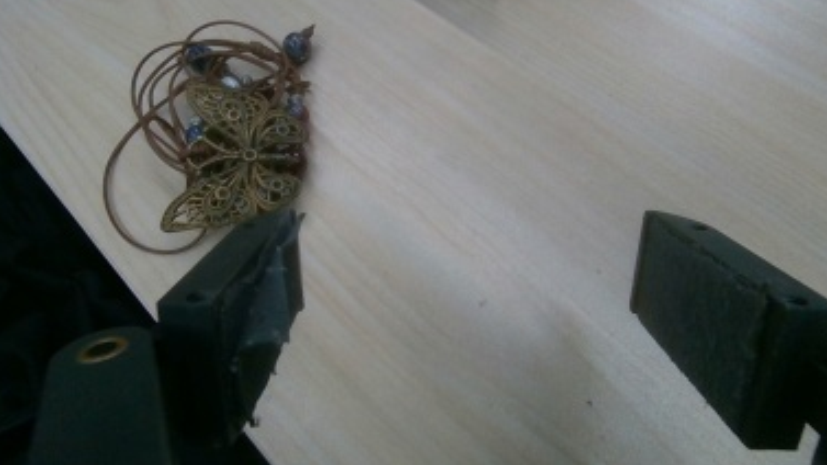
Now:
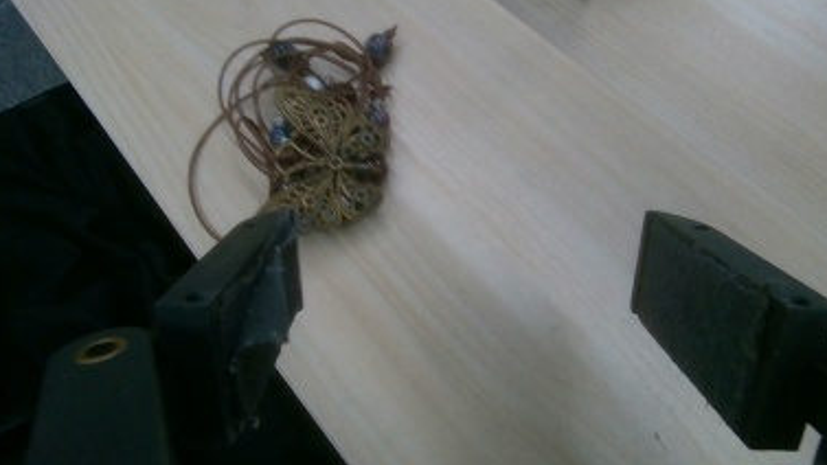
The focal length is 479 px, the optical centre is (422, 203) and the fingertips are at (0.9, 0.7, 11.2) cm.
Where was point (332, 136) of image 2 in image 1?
[245, 129]
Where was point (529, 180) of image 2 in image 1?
[451, 163]
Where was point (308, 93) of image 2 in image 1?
[220, 89]
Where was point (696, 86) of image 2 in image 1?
[608, 64]
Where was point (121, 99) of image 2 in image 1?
[35, 113]
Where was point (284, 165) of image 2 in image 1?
[196, 160]
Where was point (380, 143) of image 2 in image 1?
[296, 134]
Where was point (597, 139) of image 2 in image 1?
[516, 119]
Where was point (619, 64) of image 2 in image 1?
[533, 49]
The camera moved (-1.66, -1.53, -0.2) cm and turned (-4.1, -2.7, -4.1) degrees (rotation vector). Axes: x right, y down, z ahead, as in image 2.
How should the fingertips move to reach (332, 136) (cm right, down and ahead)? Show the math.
In image 1: (245, 129)
Lens distortion: small
Without the rotation = (245, 129) rotated by (4.1, 2.7, 4.1) degrees = (275, 83)
Parallax in x = 275 − 332 = -57 px
Pixels from centre = 275 − 422 = -147 px
Depth = (focal length × move right − pixels from centre × move ahead) / parallax = (479 × (-1.66) − (-147) × (-0.2)) / (-57) = (-795.14 − 29.4) / (-57) = -824.54 / (-57) = 14.5 cm
Right of the camera = (x − centre x) × depth / focal length = (332 − 422) × 14.5 / 479 = -2.7 cm
Down from the camera = (y − centre y) × depth / focal length = (136 − 203) × 14.5 / 479 = -2.0 cm
From the fingertips = (right, down, depth) − fingertips = (-2.7, -2.0, 14.5) − (0.9, 0.7, 11.2) = (-3.6, -2.7, 3.3) cm
Between the fingers? no
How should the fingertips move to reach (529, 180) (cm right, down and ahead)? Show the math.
In image 1: (451, 163)
Lens distortion: small
Without the rotation = (451, 163) rotated by (4.1, 2.7, 4.1) degrees = (478, 131)
Parallax in x = 478 − 529 = -51 px
Pixels from centre = 478 − 422 = 56 px
Depth = (focal length × move right − pixels from centre × move ahead) / parallax = (479 × (-1.66) − 56 × (-0.2)) / (-51) = (-795.14 − (-11.2)) / (-51) = -783.94 / (-51) = 15.4 cm
Right of the camera = (x − centre x) × depth / focal length = (529 − 422) × 15.4 / 479 = 3.4 cm
Down from the camera = (y − centre y) × depth / focal length = (180 − 203) × 15.4 / 479 = -0.7 cm
From the fingertips = (right, down, depth) − fingertips = (3.4, -0.7, 15.4) − (0.9, 0.7, 11.2) = (2.5, -1.4, 4.2) cm
Between the fingers? no
